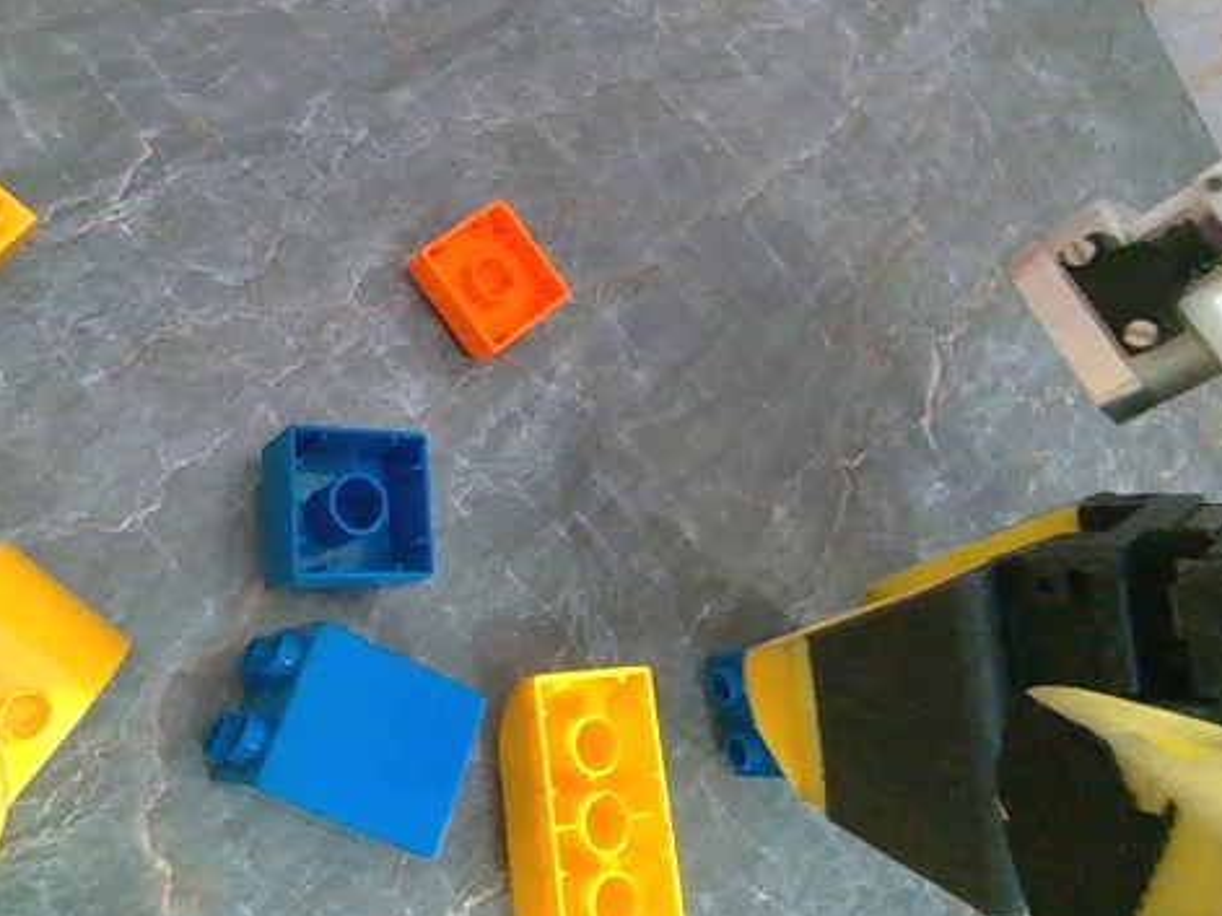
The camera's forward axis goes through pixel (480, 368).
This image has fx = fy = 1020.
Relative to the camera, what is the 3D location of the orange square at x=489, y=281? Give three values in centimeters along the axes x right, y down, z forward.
0.2, -2.3, 26.8

